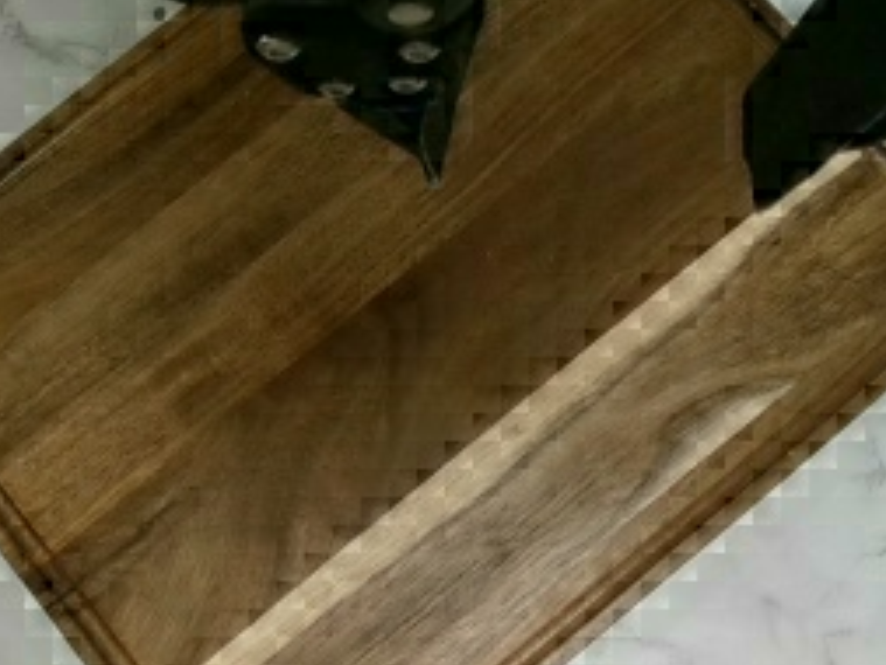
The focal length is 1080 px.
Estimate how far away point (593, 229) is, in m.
0.447
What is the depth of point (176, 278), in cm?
45.2
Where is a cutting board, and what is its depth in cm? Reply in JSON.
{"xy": [341, 414], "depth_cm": 43.9}
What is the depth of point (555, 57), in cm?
46.1
